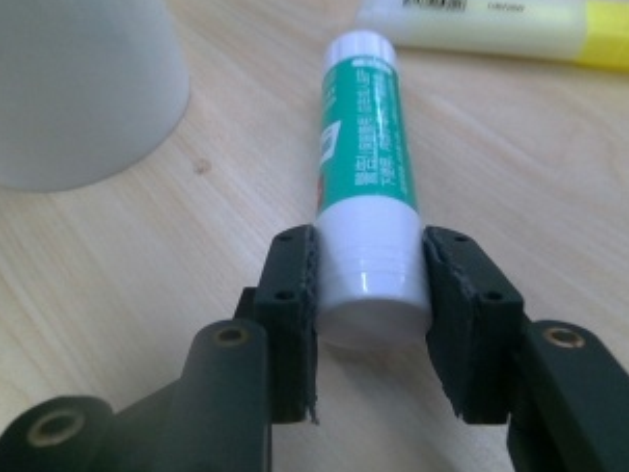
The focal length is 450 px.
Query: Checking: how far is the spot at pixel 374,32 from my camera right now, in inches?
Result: Somewhere near 6.7in.
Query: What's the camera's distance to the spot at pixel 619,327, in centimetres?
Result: Depth: 11.2cm.
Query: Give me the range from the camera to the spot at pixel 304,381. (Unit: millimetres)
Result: That's 75mm.
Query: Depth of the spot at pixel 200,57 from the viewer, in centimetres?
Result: About 18.2cm.
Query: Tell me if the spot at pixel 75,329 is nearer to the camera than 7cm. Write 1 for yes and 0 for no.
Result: 0
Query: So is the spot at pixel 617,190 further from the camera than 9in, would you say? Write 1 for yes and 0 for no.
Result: 0
